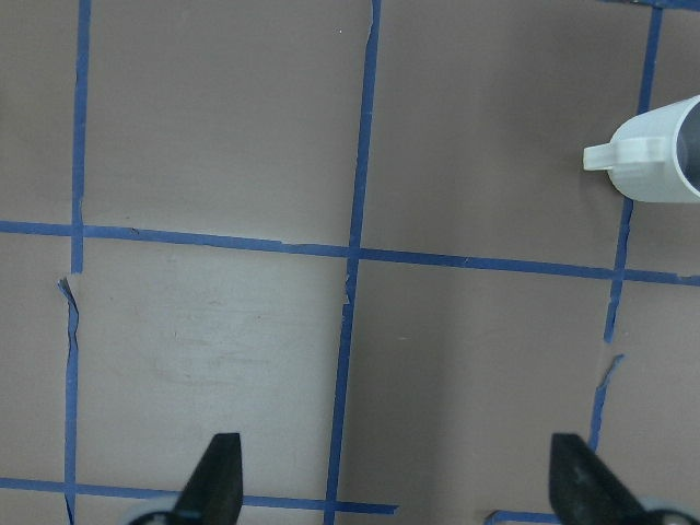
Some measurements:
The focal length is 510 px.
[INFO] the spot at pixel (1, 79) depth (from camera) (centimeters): 41.7
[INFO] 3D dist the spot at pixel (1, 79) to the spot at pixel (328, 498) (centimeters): 46.2
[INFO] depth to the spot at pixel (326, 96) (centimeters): 42.7
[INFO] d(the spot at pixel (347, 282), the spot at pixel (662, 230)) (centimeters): 28.5
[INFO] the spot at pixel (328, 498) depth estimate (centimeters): 47.0
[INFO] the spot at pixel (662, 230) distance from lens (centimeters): 45.0
